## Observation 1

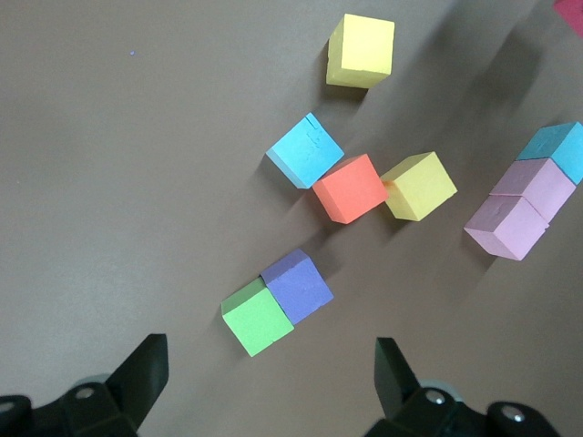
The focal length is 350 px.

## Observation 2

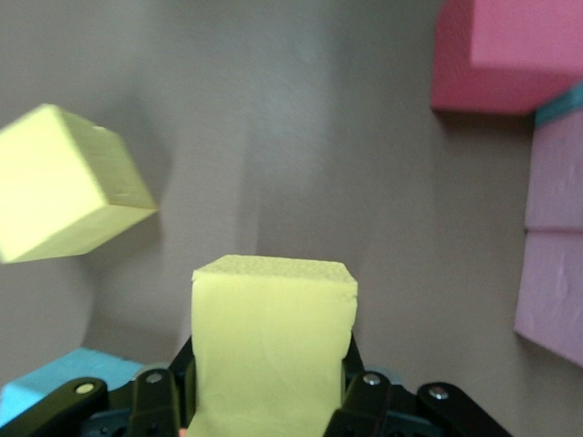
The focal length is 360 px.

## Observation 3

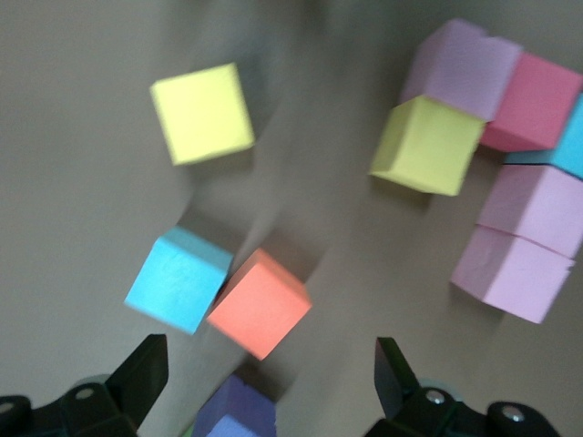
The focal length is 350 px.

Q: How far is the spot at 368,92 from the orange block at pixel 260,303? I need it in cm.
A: It's about 21.4cm.
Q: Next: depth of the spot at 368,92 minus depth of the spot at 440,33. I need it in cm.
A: Something like 5.1cm.
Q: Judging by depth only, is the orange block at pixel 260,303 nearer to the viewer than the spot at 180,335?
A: Yep
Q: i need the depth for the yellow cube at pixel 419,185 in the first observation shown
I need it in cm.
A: Depth: 42.3cm.
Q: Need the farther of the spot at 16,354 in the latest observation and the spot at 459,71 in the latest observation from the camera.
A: The farther one is the spot at 16,354 in the latest observation.
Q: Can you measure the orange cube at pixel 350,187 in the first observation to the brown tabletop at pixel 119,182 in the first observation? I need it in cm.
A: 27.2cm or so.
